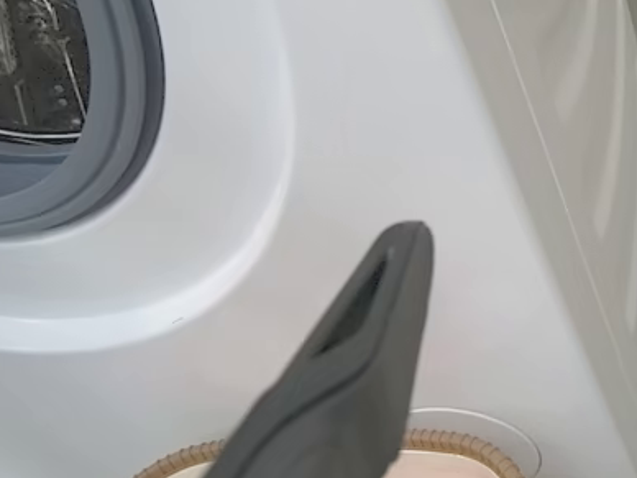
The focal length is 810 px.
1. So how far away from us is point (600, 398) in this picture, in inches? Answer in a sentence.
From the viewpoint of this photo, point (600, 398) is 18.8 inches away.
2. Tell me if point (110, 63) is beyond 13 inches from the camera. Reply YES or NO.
YES
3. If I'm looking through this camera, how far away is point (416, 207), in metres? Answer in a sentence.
The depth of point (416, 207) is 0.405 metres.
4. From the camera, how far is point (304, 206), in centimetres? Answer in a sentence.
In this image, the depth of point (304, 206) is roughly 42.9 centimetres.
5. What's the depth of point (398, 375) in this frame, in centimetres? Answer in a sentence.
The camera is separated from point (398, 375) by 9.4 centimetres.
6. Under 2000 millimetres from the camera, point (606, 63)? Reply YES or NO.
YES
